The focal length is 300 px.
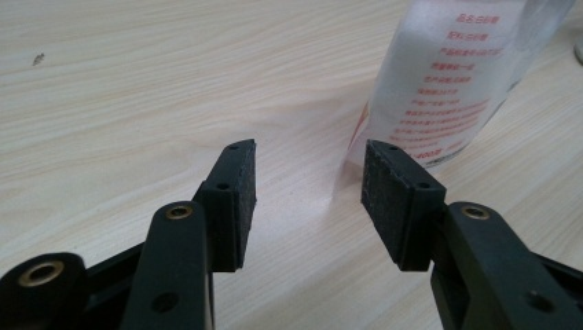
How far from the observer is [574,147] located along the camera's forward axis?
0.773 ft

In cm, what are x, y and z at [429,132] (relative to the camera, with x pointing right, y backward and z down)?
(6.8, -14.5, -1.6)

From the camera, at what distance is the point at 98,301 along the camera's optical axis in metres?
0.061

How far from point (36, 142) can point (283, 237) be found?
16.1 centimetres

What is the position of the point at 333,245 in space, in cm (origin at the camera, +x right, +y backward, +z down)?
(2.3, -16.2, 4.4)

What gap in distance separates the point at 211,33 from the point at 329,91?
0.412 feet

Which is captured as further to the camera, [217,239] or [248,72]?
[248,72]

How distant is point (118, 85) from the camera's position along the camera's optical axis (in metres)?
0.218

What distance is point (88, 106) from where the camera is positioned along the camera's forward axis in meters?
0.202

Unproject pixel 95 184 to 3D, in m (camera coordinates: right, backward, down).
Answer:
(-0.111, -0.167, 0.011)

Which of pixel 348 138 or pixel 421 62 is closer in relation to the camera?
pixel 421 62

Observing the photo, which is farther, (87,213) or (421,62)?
(87,213)

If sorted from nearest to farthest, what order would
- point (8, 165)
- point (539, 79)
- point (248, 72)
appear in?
point (8, 165), point (248, 72), point (539, 79)

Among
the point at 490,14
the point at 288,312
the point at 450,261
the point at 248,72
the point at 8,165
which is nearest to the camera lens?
the point at 450,261

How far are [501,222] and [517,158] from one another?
0.633 feet

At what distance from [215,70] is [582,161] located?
29.4 cm

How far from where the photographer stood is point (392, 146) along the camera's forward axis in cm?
10.7

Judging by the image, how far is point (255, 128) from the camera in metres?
0.208

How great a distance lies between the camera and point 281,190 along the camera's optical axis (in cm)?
18.0

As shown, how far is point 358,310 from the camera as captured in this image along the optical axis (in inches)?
5.62

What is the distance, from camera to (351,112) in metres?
0.230

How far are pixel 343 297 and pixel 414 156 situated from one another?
0.268 ft

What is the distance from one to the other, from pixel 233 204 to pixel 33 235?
0.434 ft
